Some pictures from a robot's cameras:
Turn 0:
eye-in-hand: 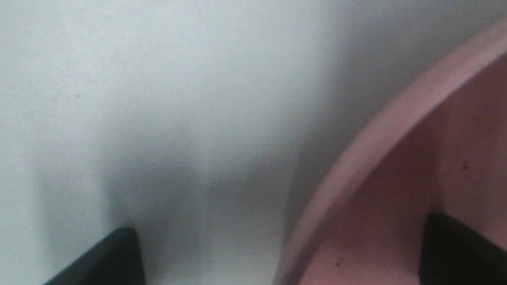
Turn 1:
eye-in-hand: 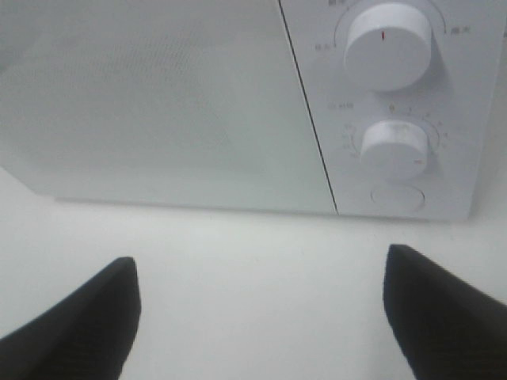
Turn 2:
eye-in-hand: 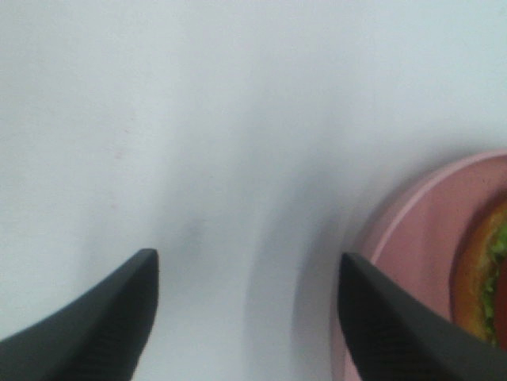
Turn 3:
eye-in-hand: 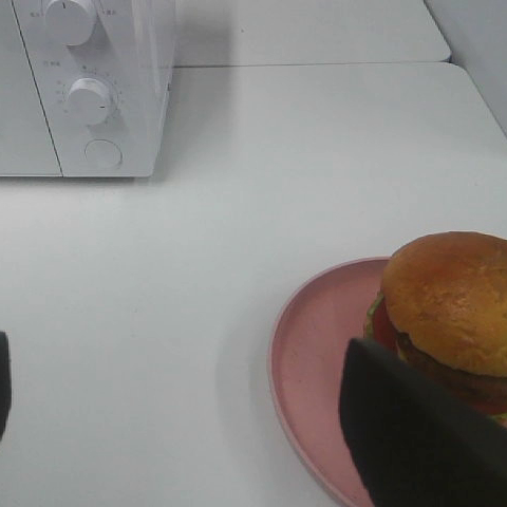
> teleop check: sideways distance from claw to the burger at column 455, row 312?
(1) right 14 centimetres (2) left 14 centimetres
(1)
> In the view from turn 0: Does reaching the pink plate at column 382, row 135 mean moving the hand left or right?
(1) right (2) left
(1)
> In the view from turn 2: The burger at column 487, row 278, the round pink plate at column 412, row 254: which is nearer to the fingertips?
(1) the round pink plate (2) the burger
(1)
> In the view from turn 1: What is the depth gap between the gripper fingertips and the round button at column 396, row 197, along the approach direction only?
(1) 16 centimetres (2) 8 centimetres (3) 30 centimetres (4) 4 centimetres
(1)
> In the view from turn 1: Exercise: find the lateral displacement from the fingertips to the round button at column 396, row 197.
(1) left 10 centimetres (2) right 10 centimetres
(2)
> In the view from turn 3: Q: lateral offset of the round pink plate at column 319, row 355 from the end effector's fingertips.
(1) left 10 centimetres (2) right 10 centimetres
(2)
